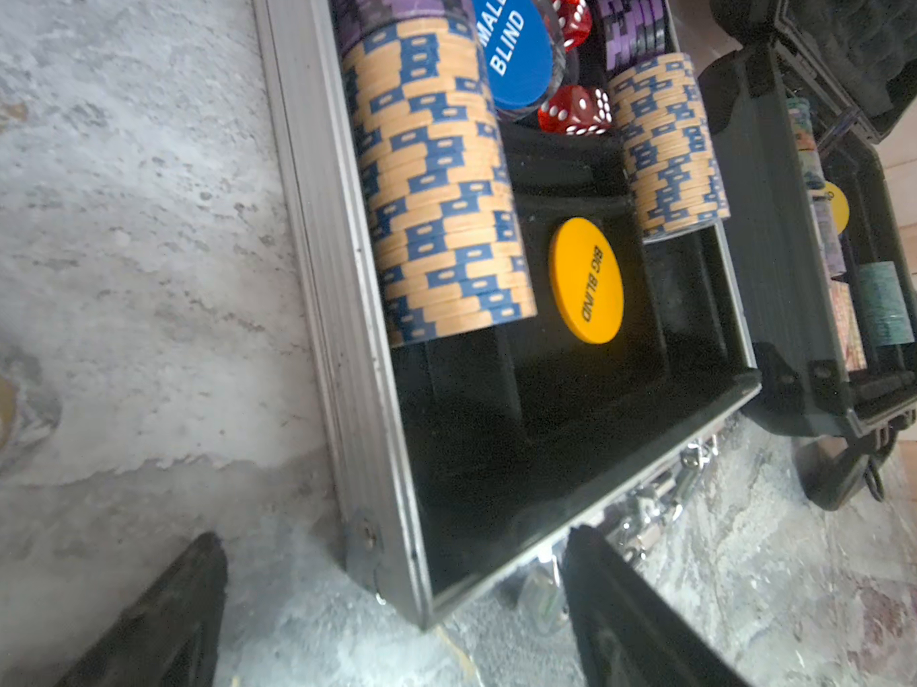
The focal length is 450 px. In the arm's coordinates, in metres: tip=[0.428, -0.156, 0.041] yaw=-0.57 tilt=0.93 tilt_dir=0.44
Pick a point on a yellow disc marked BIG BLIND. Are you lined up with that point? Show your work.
Yellow disc marked BIG BLIND: at (584, 265)
Spot straight below the gripper: (397, 547)
Error right in the picture ≈ 0.089 m
Error up in the picture ≈ 0.077 m
Picture right, in the arm's axes = (cos(yaw), sin(yaw)) = (cos(-0.57), sin(-0.57)) = (0.842, -0.540)
Picture up, in the arm's axes = (-sin(yaw), cos(yaw)) = (0.540, 0.842)
Move = error right × picture right + error up × picture up = 0.089 × (0.842, -0.540) + 0.077 × (0.540, 0.842) = (0.117, 0.017) m
New position = tip + move = (0.428, -0.156) + (0.117, 0.017) = (0.545, -0.139) m
Length of the move = √(0.117² + 0.017²) = 0.118 m
Lined up (within 0.02 m)? 0.118 ≥ 0.02, so no
